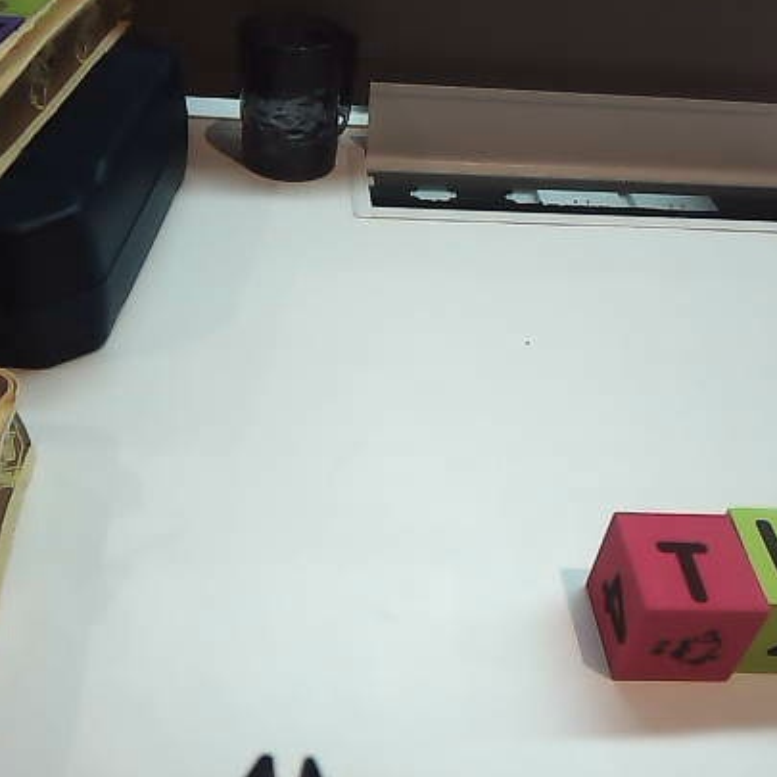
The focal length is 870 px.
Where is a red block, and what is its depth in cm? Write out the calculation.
Location: (680, 603)
Endpoints: (589, 595), (766, 598)
Size in the image = √((766 - 589)² + (598 - 595)²) = 177 px
Physical size ≈ 7.4 cm
Depth = focal length · physical size / size in the image = 870 · 7.4 / 177 = 36.4 cm
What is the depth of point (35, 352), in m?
0.479
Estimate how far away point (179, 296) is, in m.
0.550
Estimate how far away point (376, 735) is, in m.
0.342
